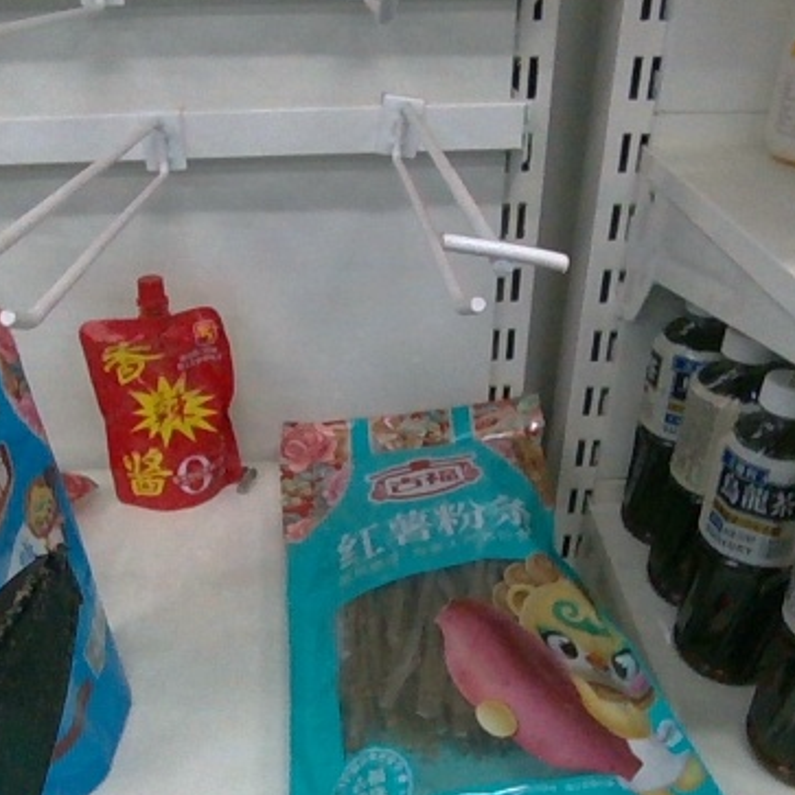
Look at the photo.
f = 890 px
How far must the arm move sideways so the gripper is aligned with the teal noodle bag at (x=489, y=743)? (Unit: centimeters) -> Best guess: 5.8 centimeters to the right.
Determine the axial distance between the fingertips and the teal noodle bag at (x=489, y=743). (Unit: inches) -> Something like 7.8 inches.
